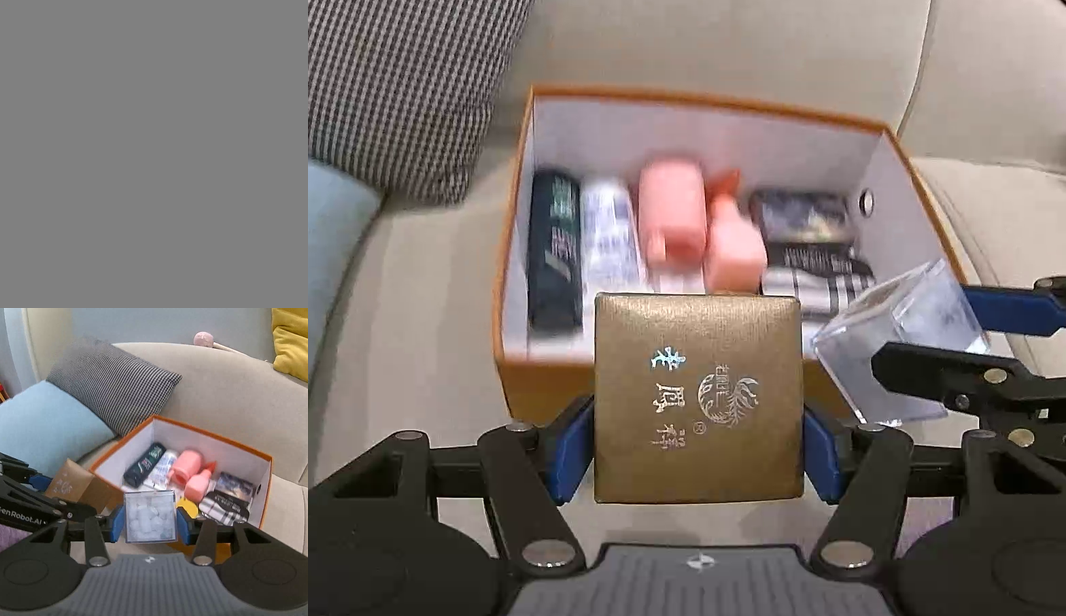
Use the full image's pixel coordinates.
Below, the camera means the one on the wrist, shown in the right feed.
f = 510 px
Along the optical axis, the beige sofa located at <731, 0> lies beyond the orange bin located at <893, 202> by 7.6 centimetres.
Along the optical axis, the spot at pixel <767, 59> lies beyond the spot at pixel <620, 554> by 42.5 centimetres.
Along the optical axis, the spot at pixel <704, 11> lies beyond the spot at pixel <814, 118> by 8.9 centimetres.
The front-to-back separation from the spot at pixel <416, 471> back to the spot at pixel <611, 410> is 4.3 centimetres.
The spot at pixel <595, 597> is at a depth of 5.4 centimetres.
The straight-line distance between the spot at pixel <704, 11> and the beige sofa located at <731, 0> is 3.1 centimetres.
